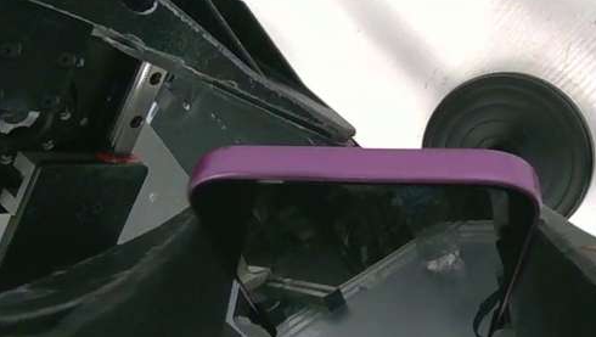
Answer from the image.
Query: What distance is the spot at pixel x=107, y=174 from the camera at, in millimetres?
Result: 216 mm
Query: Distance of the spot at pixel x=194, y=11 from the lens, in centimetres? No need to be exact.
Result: 19 cm
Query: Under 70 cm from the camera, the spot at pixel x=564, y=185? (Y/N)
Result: Y
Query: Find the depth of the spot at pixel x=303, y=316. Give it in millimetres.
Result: 140 mm
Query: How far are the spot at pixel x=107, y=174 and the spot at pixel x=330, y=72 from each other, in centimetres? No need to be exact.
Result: 23 cm
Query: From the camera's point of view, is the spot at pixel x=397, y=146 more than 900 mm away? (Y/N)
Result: N
